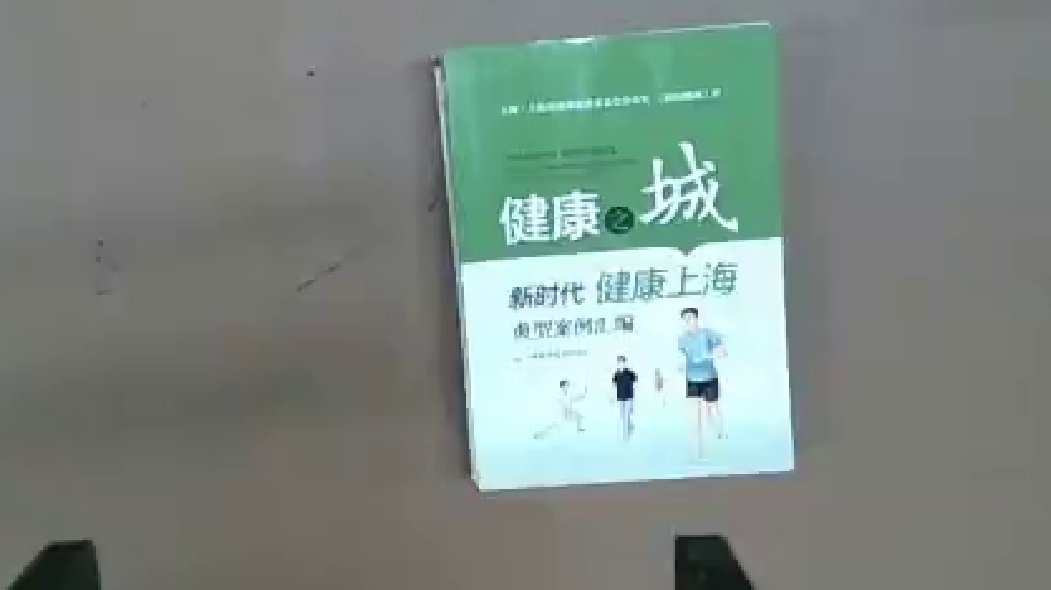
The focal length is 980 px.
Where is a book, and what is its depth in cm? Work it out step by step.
Pixel: (611, 160)
Edge pixels: (605, 39), (633, 480)
Span in the image = sqrt((633 - 605)^2 + (480 - 39)^2) = 442 px
Actual span ≈ 23.7 cm
Distance from the camera = focal length * actual span / span in the image = 980 * 23.7 / 442 = 52.5 cm
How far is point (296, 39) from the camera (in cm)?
54.8
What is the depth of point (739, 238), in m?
0.517
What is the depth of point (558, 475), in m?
0.531
